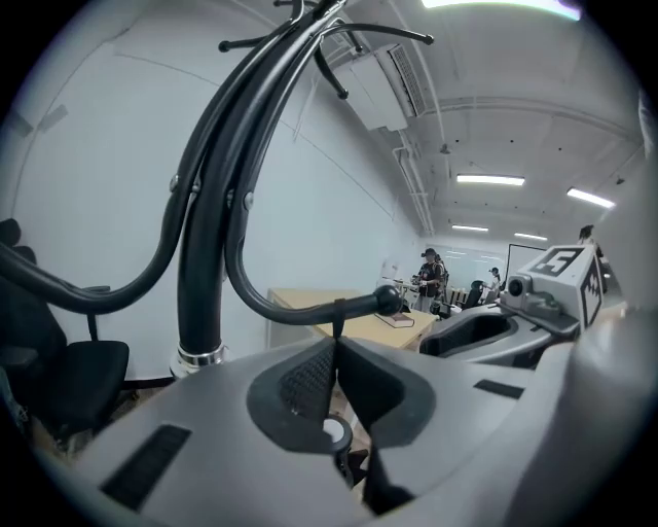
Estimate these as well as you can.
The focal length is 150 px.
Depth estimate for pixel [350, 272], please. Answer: 83.7 in
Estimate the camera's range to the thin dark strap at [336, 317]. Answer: 4.3 in
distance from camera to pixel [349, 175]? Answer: 70.2 in
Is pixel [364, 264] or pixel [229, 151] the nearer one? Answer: pixel [229, 151]
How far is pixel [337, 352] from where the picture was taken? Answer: 4.0 in
